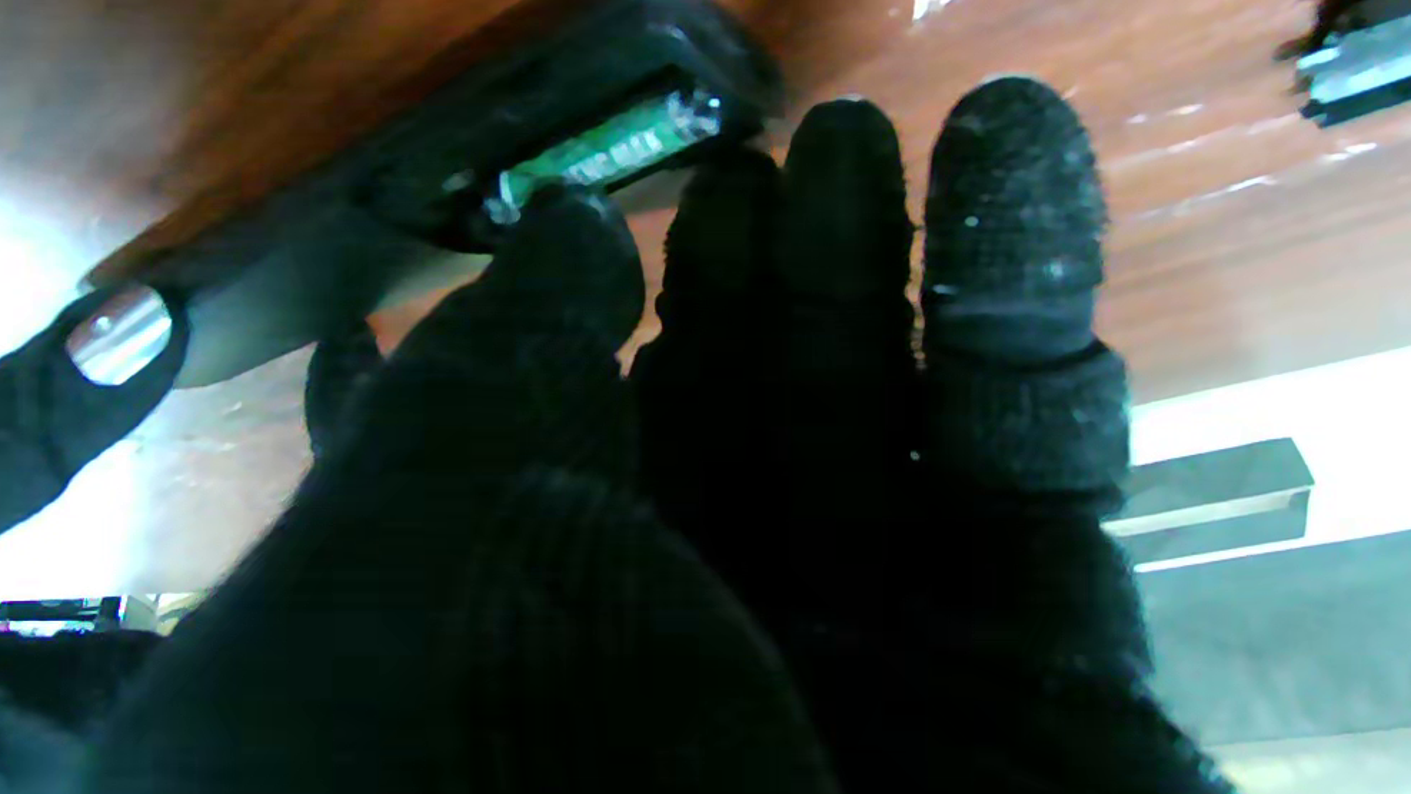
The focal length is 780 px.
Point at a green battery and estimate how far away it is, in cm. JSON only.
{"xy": [648, 133], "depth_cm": 11.2}
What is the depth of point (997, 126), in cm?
9.2
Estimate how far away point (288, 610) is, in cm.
6.2
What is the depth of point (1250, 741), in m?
0.374
